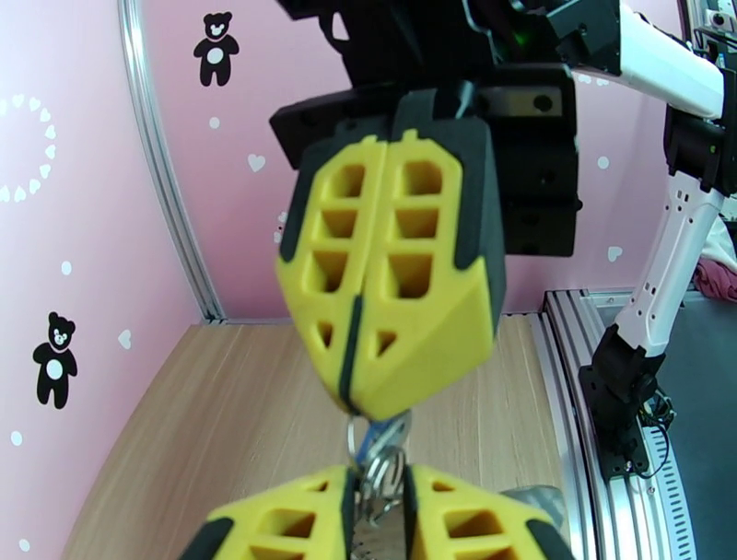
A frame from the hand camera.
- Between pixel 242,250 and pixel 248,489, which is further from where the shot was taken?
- Pixel 242,250.
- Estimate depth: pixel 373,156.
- 9.0 centimetres.
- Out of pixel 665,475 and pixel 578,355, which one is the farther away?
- Pixel 578,355.
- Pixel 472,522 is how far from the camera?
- 7.1 centimetres.
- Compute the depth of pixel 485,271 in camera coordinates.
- 7.6 centimetres.
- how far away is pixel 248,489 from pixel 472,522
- 46.3 centimetres.
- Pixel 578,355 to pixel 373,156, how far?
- 56.8 centimetres.
